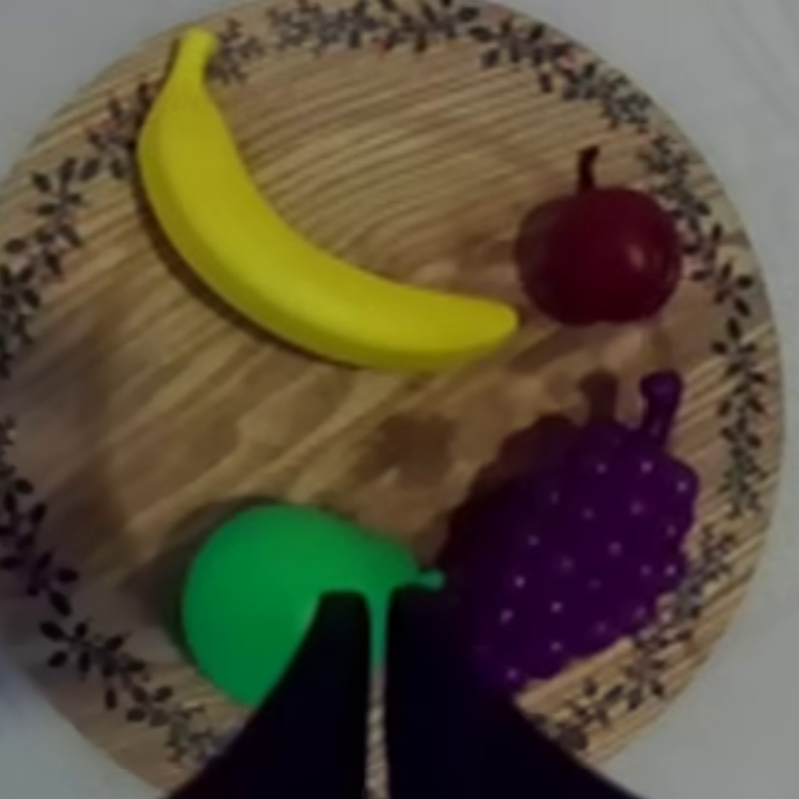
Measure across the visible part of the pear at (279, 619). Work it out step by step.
Real size: about 6.9 cm
Edge pixels: (227, 695), (348, 522)
Apparent size = sqrt((348 - 227)^2 + (695 - 522)^2) = 211 px
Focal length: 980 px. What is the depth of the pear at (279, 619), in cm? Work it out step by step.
Distance from the camera = focal length * real size / apparent size = 980 * 6.9 / 211 = 32.0 cm
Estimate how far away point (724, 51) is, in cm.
39.7
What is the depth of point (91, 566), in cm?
33.5
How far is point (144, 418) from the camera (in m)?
0.342
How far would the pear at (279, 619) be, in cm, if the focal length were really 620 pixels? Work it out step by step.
Distance from the camera = focal length * real size / apparent size = 620 * 6.9 / 211 = 20.3 cm
